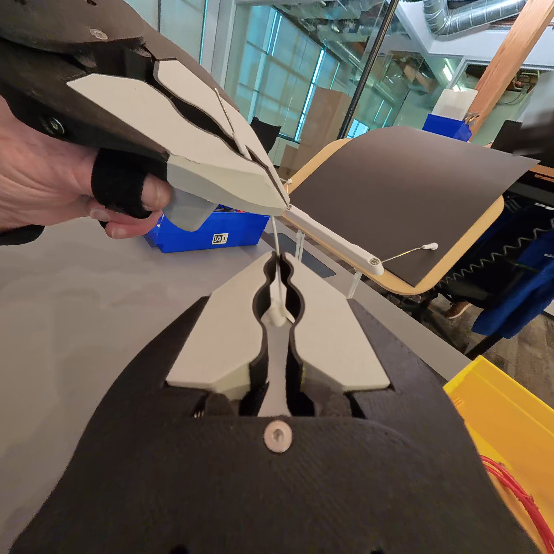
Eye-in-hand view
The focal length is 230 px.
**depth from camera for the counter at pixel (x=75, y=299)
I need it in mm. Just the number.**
340

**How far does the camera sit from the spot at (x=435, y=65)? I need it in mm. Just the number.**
3408

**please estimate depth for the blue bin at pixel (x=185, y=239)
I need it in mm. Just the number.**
512

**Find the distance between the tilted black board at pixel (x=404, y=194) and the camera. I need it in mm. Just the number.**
397

